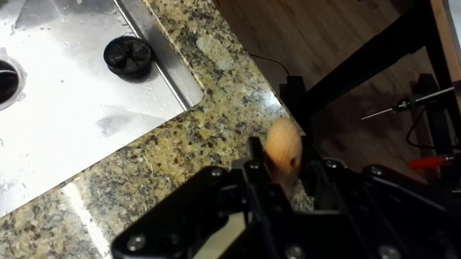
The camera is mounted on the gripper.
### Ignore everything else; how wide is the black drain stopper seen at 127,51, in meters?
0.085

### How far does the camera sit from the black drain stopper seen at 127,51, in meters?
0.496

